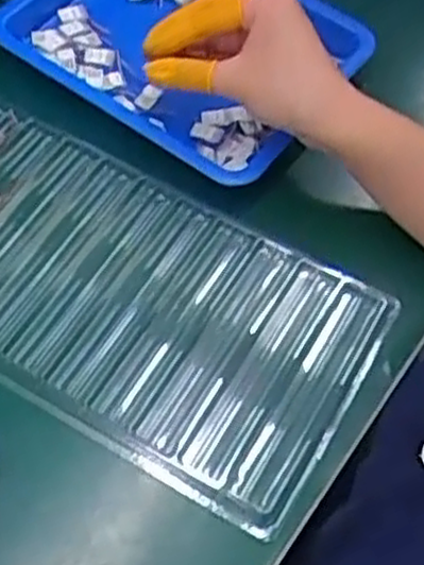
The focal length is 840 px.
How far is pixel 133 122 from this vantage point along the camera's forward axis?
0.547 m

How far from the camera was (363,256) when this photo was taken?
1.684ft

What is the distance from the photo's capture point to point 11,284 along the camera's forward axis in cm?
48.6

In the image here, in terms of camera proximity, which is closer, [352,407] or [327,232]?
[352,407]

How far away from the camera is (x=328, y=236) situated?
523mm

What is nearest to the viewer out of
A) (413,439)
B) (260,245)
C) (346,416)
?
(413,439)

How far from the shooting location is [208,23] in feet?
1.634

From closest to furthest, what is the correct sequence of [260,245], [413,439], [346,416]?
[413,439] < [346,416] < [260,245]

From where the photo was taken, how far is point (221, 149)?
0.542m

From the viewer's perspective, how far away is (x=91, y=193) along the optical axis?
520mm

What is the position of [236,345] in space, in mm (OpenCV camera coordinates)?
(14, 36, 481)

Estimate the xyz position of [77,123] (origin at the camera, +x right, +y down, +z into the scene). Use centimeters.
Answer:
(-8.8, -10.3, 54.4)

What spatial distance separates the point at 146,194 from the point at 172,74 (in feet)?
0.244

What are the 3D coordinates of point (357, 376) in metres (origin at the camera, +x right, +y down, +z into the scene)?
(0.081, 0.053, 0.475)

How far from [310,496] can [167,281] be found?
0.147 metres

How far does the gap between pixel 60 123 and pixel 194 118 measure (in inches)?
3.48

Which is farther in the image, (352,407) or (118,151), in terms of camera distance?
(118,151)

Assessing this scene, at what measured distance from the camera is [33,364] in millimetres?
463

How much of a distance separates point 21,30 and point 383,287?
296 millimetres

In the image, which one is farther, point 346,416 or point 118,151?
point 118,151

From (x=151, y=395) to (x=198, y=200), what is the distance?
0.132 m

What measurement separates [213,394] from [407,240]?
15.7 cm

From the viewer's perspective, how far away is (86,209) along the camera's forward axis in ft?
1.689
